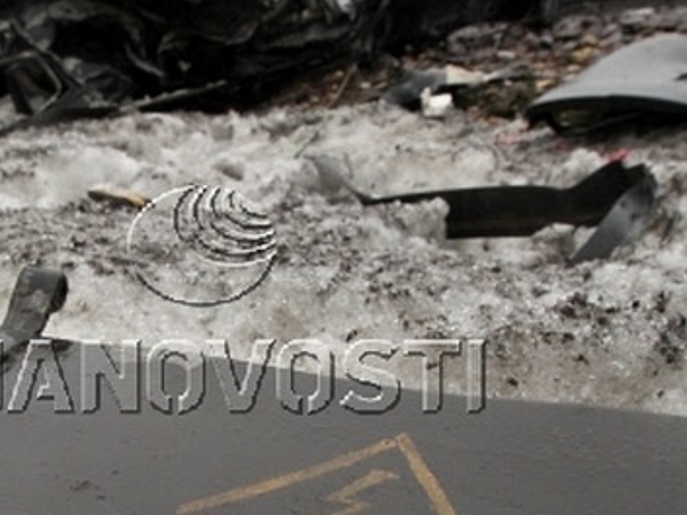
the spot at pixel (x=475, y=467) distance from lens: 1.53 m
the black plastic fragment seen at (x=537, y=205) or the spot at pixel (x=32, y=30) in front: The black plastic fragment seen at (x=537, y=205)
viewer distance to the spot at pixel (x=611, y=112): 3.30 m
